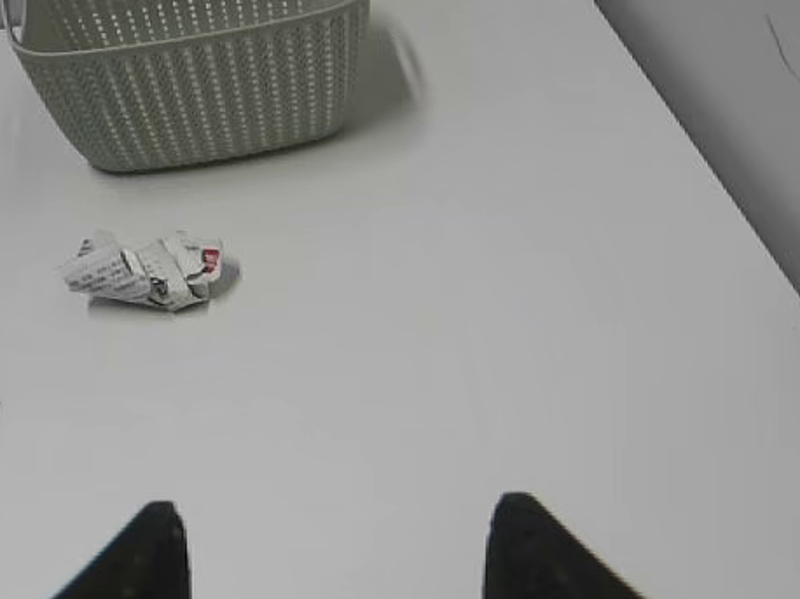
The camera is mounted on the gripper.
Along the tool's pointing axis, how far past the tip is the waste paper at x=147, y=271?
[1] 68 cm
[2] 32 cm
[2] 32 cm

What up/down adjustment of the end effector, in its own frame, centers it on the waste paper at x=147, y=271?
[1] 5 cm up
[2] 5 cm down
[2] 5 cm down

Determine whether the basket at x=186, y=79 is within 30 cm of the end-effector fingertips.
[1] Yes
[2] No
[2] No

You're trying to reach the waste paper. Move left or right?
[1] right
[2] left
[2] left

